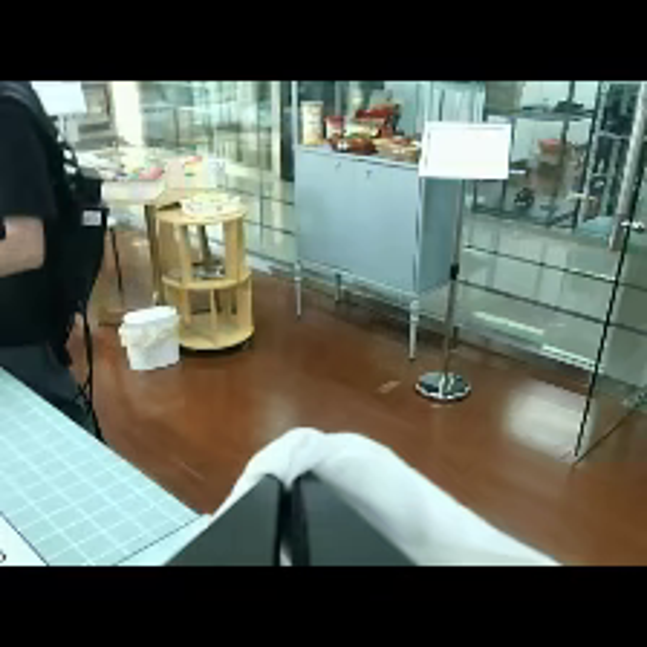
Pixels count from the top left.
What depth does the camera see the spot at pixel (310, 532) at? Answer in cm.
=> ~15.1 centimeters.
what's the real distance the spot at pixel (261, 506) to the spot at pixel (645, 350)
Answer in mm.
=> ~3876 millimeters.
